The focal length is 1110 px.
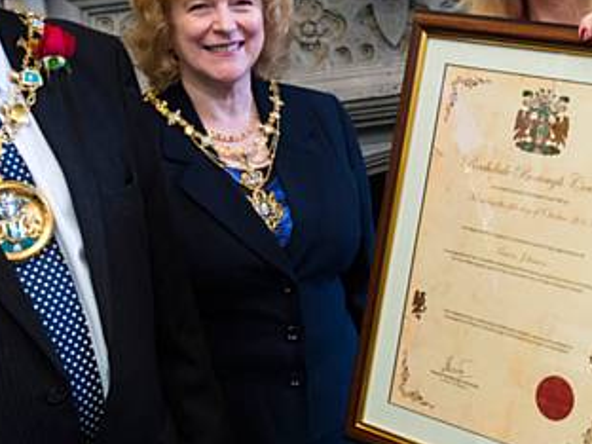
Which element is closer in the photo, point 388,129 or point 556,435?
point 556,435

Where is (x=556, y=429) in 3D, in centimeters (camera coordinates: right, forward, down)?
(30, 130, 24)

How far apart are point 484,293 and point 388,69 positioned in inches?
85.4

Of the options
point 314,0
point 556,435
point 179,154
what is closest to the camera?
point 556,435

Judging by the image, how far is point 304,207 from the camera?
1945mm

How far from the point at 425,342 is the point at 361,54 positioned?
217cm

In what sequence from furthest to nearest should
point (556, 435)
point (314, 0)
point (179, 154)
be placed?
point (314, 0) > point (179, 154) > point (556, 435)

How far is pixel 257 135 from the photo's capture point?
2.02 meters

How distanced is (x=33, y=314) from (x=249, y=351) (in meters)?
0.65

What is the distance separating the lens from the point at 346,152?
209 cm

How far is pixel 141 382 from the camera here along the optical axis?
145 cm

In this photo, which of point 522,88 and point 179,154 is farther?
point 179,154

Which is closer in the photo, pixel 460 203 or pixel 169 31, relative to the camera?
pixel 460 203

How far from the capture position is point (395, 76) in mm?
3432

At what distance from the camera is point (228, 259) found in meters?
1.87

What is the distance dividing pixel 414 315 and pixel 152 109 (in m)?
0.77

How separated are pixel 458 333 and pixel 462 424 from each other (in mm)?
113

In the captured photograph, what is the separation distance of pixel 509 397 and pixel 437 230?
220mm

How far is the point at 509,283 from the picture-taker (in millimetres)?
1330

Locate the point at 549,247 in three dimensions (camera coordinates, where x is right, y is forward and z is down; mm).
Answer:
(293, 1296, 29)

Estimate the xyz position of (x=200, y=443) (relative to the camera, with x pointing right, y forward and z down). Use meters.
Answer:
(-0.14, 1.64, 0.32)

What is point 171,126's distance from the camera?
6.45ft

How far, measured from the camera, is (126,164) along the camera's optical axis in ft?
4.95
